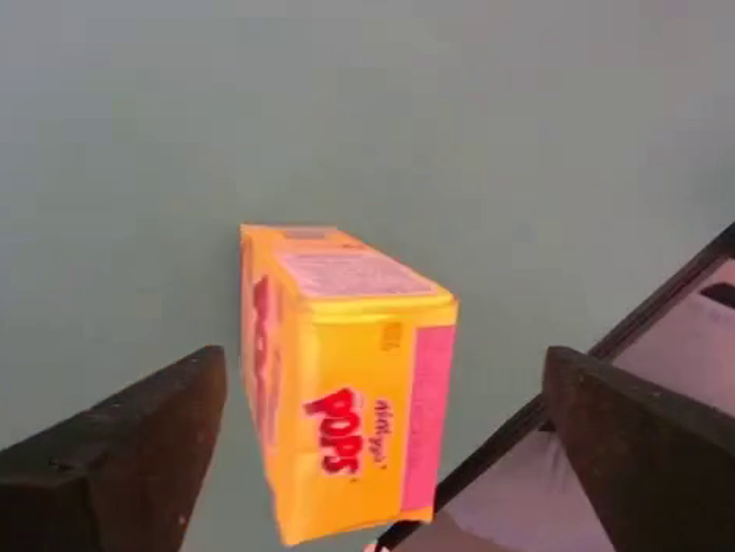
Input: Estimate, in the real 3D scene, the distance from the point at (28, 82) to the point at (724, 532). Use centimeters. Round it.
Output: About 23 cm
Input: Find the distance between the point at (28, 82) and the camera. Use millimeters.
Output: About 181 mm
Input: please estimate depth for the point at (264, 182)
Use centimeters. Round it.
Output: About 21 cm
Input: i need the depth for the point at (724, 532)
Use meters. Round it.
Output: About 0.06 m
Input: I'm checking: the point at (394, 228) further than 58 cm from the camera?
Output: No
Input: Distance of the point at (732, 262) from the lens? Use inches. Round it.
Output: About 11 in
